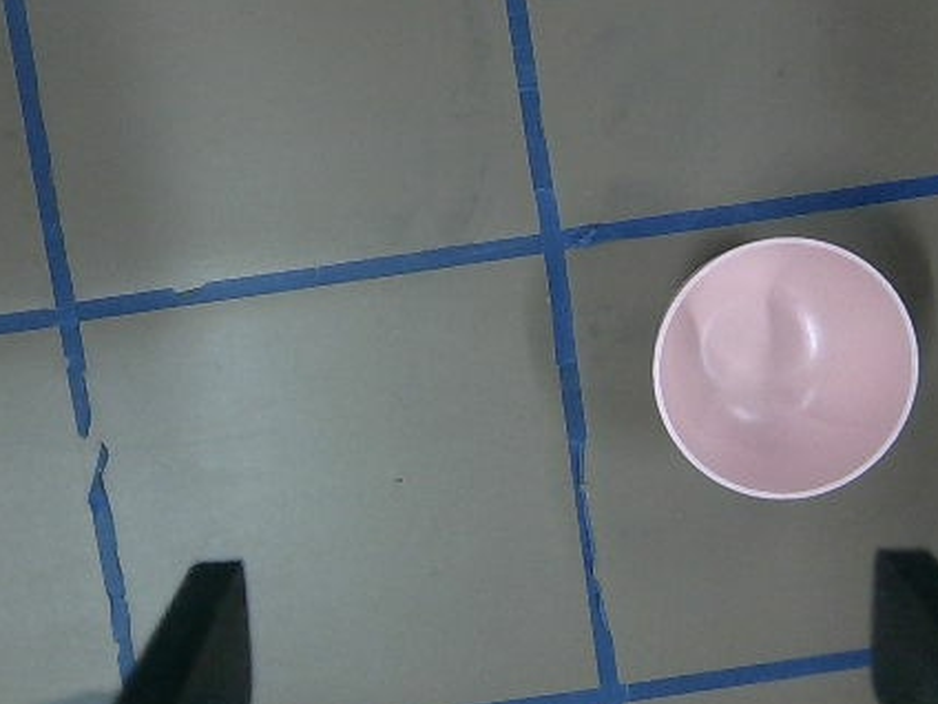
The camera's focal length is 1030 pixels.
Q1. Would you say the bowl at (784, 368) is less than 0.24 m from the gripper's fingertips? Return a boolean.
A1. false

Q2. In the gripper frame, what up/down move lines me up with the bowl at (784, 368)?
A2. 0.058 m down

